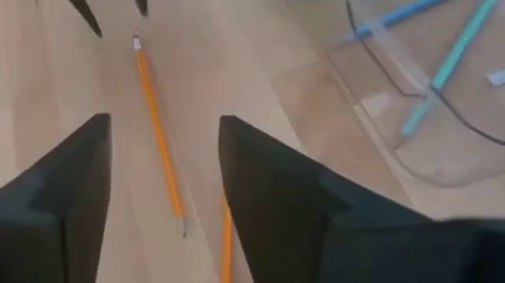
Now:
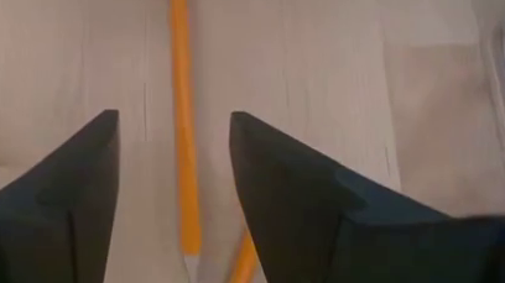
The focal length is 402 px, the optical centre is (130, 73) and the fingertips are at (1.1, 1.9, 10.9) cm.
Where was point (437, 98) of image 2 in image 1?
[305, 93]
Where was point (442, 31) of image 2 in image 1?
[296, 59]
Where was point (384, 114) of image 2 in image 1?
[279, 111]
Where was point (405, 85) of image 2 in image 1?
[285, 92]
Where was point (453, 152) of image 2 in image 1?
[324, 118]
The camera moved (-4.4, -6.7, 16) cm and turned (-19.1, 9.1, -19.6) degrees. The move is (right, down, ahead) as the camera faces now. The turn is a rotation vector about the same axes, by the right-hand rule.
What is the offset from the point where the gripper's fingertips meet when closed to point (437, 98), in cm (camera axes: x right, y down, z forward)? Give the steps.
Same point in image 1: (305, 93)
Lens distortion: small
With the camera's turn undone = (305, 93) rotated by (19.1, -9.1, 19.6) degrees = (243, 7)
Disparity in x = 243 - 437 = -194 px
Pixels from centre = 243 - 130 = 113 px
Depth = (focal length · move right - pixels from centre · move ahead) / disparity = (402 · (-4.4) - 113 · 16) / (-194) = (-1768.8 - 1808) / (-194) = -3576.8 / (-194) = 18.4 cm
Right of the camera ≈ 14.2 cm
Down from the camera ≈ 1.2 cm
From the fingertips = (right, down, depth) - fingertips = (14.2, 1.2, 18.4) - (1.1, 1.9, 10.9) = (13.1, -0.7, 7.5) cm
Would closing now pinch that exact spot? no
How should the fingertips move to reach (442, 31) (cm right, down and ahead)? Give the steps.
Same point in image 1: (296, 59)
Lens distortion: small
With the camera's turn undone = (296, 59) rotated by (19.1, -9.1, 19.6) degrees = (250, -28)
Disparity in x = 250 - 442 = -192 px
Pixels from centre = 250 - 130 = 120 px
Depth = (focal length · move right - pixels from centre · move ahead) / disparity = (402 · (-4.4) - 120 · 16) / (-192) = (-1768.8 - 1920) / (-192) = -3688.8 / (-192) = 19.2 cm
Right of the camera ≈ 15.1 cm
Down from the camera ≈ -2.0 cm
From the fingertips = (right, down, depth) - fingertips = (15.1, -2.0, 19.2) - (1.1, 1.9, 10.9) = (14.0, -3.9, 8.3) cm
Would closing now pinch that exact spot? no
